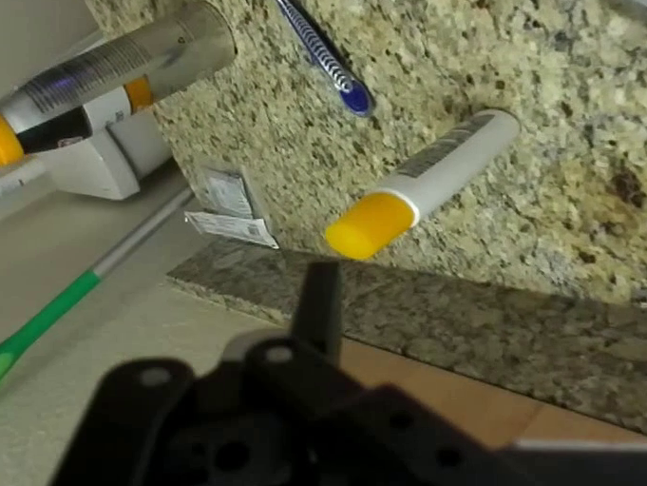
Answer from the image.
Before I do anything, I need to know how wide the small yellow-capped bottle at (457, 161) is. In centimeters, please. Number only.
3.0
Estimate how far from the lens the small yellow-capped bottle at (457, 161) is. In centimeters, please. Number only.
33.8
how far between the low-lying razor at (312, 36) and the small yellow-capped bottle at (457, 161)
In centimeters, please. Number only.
16.1
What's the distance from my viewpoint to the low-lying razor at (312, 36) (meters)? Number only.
0.443
